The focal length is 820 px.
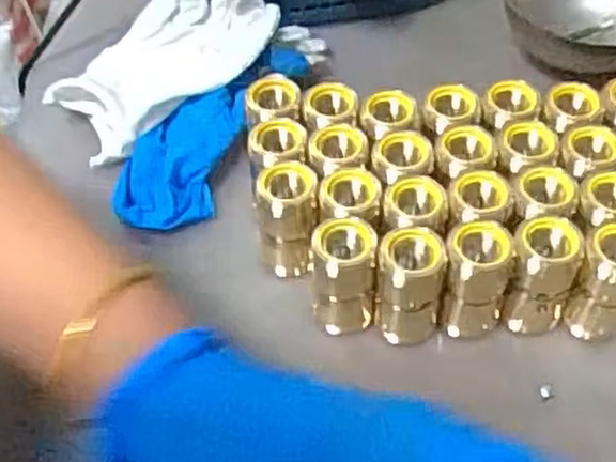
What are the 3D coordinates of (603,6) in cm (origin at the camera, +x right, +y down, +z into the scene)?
(19.5, -14.8, 54.0)

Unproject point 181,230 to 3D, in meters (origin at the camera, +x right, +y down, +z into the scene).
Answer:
(-0.070, 0.000, 0.452)

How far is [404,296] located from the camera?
16.07 inches

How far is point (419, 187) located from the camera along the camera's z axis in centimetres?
40.5

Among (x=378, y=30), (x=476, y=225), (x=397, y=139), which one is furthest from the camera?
(x=378, y=30)

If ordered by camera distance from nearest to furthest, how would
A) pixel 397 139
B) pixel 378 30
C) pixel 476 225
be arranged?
pixel 476 225, pixel 397 139, pixel 378 30

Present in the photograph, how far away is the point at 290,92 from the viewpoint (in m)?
0.459

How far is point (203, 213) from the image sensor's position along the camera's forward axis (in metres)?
0.455

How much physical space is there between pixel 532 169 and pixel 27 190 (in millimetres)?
251

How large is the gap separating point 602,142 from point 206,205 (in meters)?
0.218

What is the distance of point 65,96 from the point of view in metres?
0.474

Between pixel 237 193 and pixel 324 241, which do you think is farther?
pixel 237 193

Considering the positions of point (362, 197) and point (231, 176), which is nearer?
point (362, 197)

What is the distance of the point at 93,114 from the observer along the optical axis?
47.4cm

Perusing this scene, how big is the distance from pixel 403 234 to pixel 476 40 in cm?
24.2

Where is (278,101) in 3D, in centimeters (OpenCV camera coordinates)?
(-1.7, -7.3, 45.7)

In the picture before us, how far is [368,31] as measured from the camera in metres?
0.572

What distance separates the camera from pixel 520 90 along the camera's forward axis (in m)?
0.458

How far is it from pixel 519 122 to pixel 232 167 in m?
0.160

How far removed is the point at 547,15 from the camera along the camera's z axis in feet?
1.811

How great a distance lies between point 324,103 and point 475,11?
164 mm

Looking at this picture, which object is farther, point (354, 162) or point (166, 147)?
point (166, 147)

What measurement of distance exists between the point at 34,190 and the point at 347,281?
0.166 m
